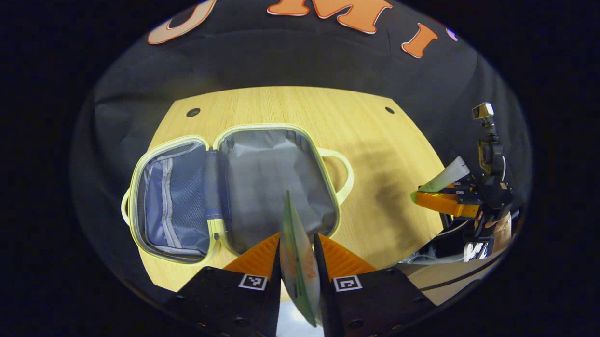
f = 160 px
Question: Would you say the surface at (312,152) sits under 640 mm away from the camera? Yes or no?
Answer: yes

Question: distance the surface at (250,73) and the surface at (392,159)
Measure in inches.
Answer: approx 25.2 in

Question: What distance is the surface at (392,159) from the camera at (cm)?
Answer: 47.3 cm, roughly.

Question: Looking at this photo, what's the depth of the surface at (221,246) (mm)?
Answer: Somewhere near 254 mm.

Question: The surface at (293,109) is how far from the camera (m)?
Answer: It's about 0.526 m away.

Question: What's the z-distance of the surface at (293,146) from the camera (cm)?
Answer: 40.5 cm from the camera.

